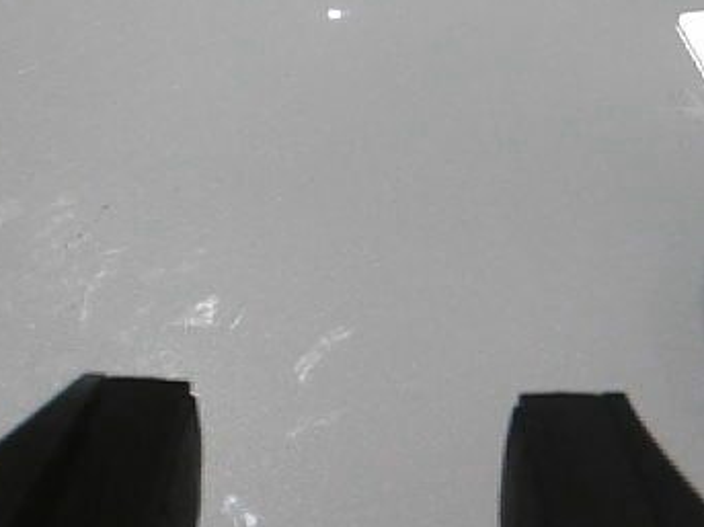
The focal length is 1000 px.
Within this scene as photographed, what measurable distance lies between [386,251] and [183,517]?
1.015ft

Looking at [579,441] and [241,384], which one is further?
[241,384]

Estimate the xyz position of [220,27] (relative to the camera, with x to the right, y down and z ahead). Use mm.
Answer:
(-67, -120, 508)

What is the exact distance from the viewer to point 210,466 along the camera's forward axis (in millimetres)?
349

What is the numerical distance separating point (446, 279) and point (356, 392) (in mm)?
65

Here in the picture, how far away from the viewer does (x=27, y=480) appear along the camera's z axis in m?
0.090

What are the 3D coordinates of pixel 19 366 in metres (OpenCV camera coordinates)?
(-0.122, 0.037, 0.374)

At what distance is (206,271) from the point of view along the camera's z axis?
405 mm

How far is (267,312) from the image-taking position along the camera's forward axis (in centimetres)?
39.2

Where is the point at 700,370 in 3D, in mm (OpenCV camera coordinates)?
(131, 40, 378)

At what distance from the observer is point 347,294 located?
1.307 ft

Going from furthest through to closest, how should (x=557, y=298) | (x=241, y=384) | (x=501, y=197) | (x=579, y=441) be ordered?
(x=501, y=197), (x=557, y=298), (x=241, y=384), (x=579, y=441)

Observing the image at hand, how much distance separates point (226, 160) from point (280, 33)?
96 millimetres

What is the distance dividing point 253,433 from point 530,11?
0.284 meters

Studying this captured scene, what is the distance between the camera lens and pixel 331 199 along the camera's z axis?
1.415ft

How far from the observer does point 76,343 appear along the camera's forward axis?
38.1 centimetres

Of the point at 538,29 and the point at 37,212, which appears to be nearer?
the point at 37,212

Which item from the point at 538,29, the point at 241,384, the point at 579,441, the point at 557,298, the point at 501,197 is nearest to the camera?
the point at 579,441

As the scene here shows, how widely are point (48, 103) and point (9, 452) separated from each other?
400 mm

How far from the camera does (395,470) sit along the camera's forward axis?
349mm

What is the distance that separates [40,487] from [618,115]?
420 mm

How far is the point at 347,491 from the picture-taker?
343mm

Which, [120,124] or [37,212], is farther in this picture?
[120,124]
